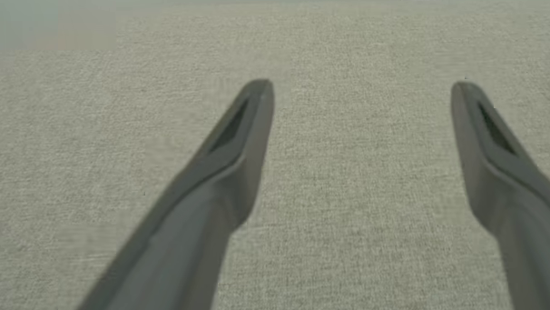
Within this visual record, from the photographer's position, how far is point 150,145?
0.293 m

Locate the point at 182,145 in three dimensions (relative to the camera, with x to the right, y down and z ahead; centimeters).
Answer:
(-5.5, -0.7, 28.8)

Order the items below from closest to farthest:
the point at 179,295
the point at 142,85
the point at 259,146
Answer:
the point at 179,295 < the point at 259,146 < the point at 142,85

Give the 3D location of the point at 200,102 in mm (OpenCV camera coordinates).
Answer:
(-51, -37, 318)

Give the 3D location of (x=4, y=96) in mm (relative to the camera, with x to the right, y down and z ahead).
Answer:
(-203, -46, 363)

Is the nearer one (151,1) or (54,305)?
(54,305)

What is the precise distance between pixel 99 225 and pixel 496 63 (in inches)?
11.29

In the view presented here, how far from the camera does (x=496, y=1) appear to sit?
1.365 feet

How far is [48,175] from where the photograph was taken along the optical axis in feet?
0.936

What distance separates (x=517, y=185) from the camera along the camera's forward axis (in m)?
0.074

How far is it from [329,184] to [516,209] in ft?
0.585

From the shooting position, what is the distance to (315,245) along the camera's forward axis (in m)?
0.226

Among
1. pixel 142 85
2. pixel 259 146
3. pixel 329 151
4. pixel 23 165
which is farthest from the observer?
pixel 142 85

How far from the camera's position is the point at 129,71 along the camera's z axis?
1.188ft

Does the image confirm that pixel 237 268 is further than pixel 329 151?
No

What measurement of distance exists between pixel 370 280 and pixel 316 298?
26 millimetres

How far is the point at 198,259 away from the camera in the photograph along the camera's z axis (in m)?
0.074

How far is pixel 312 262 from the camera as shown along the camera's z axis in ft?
0.722

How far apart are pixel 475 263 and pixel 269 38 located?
251mm

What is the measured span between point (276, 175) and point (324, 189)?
0.097 feet

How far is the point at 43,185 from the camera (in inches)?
11.05

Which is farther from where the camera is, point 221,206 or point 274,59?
point 274,59

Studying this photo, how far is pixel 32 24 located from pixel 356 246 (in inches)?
31.38
